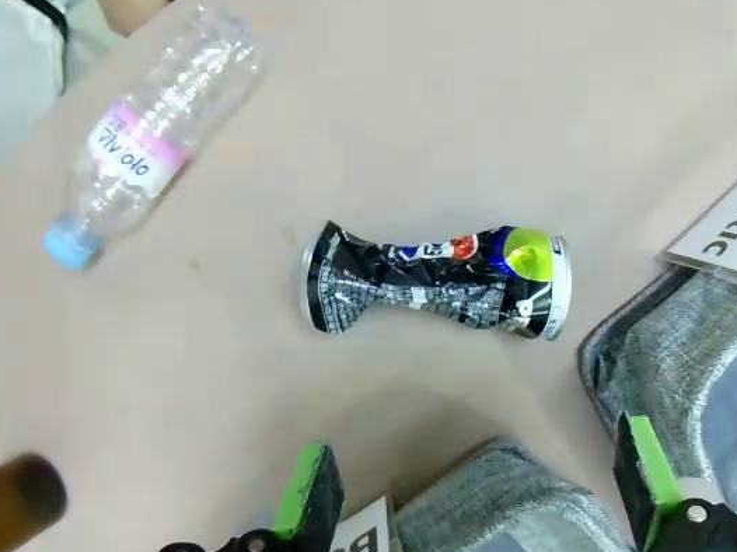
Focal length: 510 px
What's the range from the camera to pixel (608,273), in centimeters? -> 27.8
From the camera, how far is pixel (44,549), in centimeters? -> 28.8
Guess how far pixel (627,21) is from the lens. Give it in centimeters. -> 28.5
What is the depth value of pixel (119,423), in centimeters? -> 28.8
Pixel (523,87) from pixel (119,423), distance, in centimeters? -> 32.7
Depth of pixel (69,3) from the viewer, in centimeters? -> 124.4
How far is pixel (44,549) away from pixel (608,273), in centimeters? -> 44.0
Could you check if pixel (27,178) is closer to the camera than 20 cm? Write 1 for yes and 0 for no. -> 0
